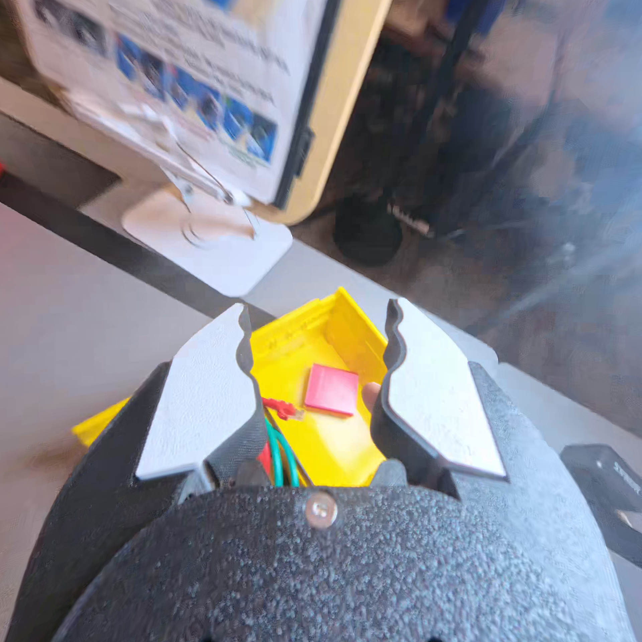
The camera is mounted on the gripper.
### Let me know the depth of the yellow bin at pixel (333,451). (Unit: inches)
Roughly 13.2 in

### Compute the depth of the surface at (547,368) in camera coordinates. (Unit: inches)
Roughly 53.3 in

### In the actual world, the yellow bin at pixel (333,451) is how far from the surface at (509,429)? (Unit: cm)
Roughly 30.1 cm

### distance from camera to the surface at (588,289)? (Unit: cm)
Roughly 166.9 cm

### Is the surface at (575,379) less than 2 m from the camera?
Yes

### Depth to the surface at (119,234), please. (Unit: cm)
Roughly 40.4 cm

